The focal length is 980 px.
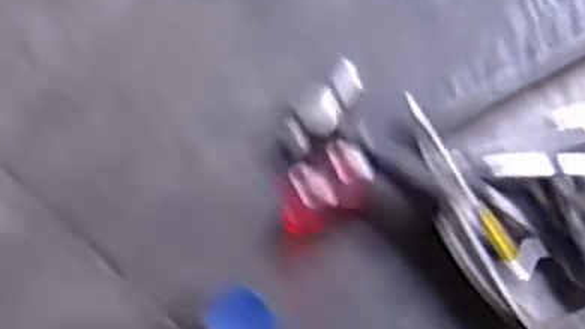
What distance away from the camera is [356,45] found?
3.317 ft

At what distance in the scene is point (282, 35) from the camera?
1.016m

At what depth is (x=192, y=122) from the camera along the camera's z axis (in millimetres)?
1007

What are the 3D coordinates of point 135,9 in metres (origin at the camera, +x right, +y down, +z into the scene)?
(-0.165, -0.163, 1.032)

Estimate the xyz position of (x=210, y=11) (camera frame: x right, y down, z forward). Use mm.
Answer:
(-86, -161, 1030)

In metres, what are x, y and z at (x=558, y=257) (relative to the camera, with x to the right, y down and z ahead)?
(0.258, 0.090, 0.940)

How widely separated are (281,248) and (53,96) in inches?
11.24

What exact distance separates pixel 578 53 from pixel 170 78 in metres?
0.420

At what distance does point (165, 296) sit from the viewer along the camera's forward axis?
0.950 m

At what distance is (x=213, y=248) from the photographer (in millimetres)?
967

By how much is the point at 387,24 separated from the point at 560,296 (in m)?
0.326

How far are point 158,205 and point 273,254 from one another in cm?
12.7

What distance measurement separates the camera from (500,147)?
3.174 ft

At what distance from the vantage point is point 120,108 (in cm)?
101.5

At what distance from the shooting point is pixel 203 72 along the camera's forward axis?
1.016 m

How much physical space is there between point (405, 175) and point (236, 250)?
18.3 cm

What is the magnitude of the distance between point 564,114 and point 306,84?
262mm

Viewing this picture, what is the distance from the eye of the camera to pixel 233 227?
97.3 centimetres
